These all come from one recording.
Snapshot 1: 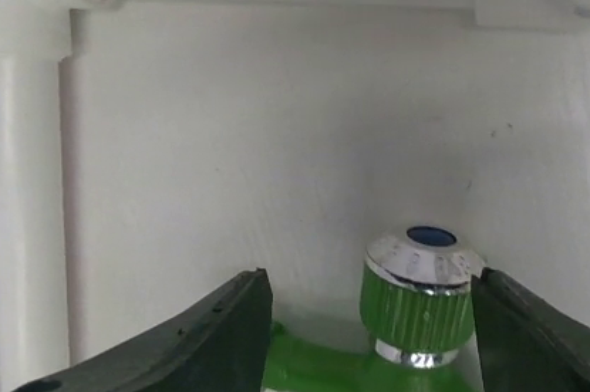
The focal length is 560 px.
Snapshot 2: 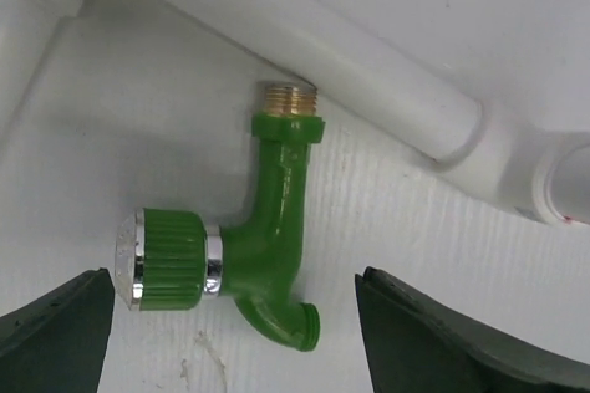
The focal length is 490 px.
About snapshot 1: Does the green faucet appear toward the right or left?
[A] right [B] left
A
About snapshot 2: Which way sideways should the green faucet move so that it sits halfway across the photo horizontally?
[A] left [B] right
B
